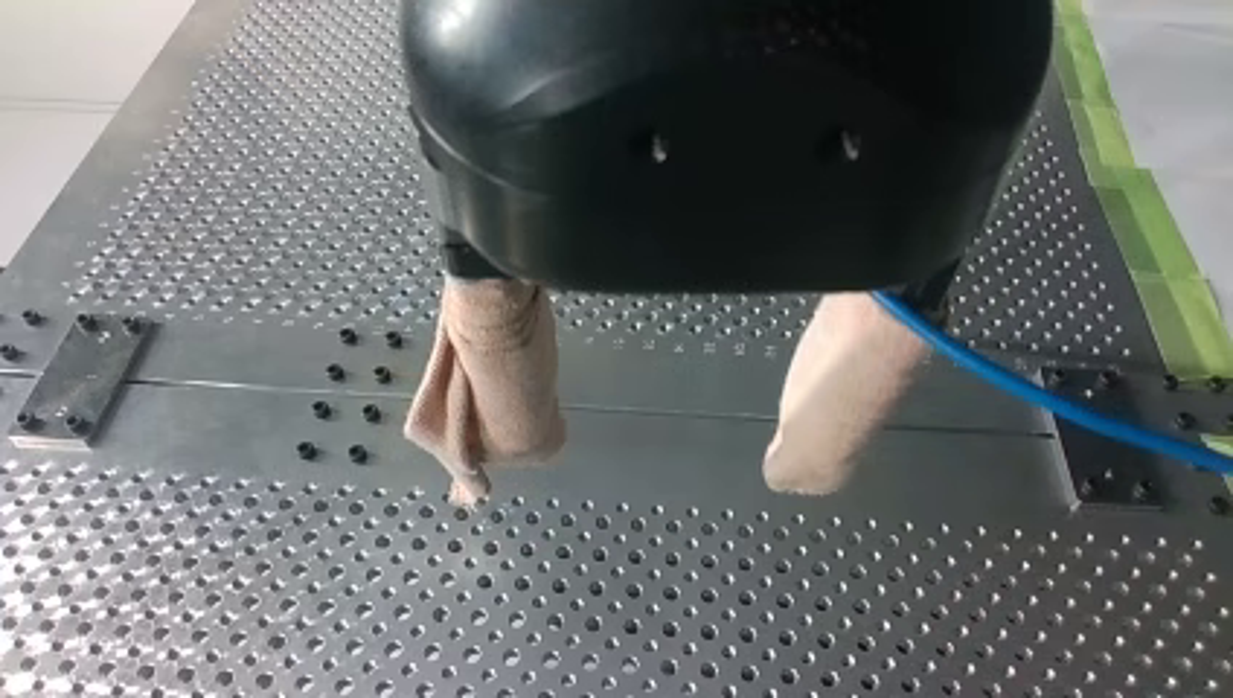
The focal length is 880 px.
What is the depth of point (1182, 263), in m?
0.630
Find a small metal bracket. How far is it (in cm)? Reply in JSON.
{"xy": [62, 414], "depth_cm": 53.4}
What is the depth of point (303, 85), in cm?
75.6
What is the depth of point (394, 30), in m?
0.812
